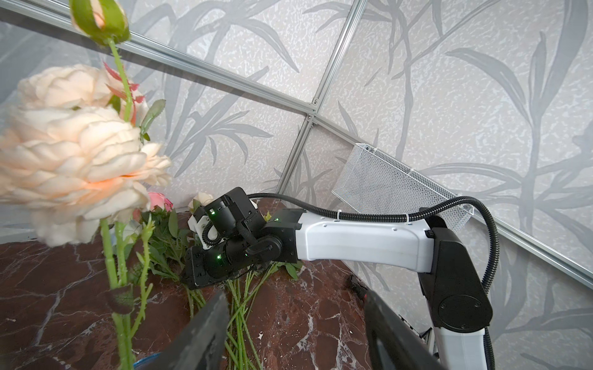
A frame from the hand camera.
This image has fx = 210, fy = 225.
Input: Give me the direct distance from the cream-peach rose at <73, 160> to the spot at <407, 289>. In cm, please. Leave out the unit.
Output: 84.4
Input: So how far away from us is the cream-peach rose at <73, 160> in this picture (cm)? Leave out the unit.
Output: 9.7
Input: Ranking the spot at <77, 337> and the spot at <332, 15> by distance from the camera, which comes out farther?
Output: spot at <332, 15>
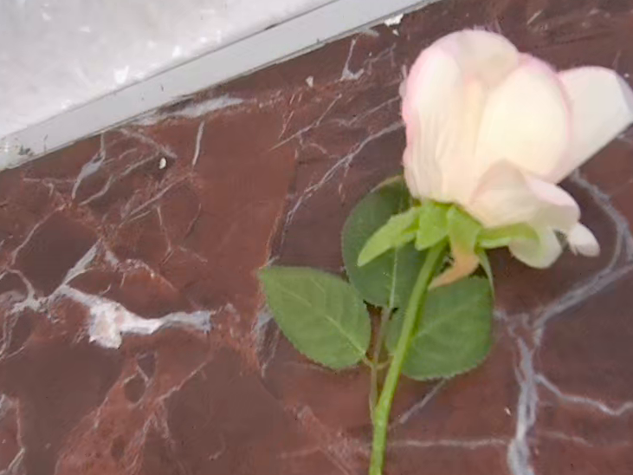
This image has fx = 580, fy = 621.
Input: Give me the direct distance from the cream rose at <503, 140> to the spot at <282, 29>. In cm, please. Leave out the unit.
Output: 14.8
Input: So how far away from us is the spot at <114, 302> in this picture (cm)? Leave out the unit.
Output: 27.1
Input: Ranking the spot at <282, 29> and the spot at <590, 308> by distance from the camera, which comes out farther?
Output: spot at <282, 29>
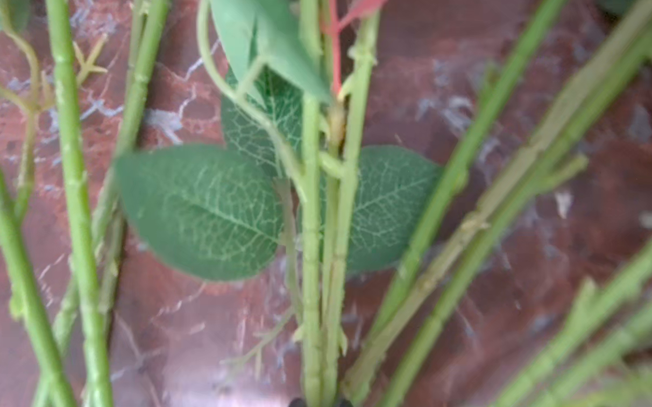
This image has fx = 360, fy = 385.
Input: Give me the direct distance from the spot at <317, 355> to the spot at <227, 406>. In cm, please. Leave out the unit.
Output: 4.6
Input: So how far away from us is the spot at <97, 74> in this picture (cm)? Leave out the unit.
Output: 11.5
